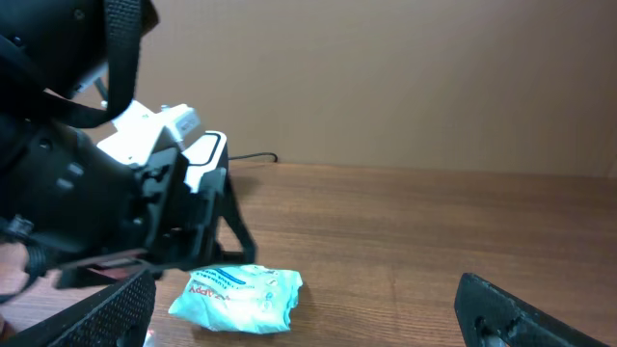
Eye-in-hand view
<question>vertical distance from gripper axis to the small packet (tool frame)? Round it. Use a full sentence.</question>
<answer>The up/down offset of the small packet from the tool axis, in the gripper's frame, is 15cm down.</answer>
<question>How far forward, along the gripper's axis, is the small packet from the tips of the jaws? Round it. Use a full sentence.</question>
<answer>In the gripper's forward direction, the gap from the tips to the small packet measures 14cm.</answer>
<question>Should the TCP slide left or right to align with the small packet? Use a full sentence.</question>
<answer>The small packet is positioned to the gripper's left.</answer>
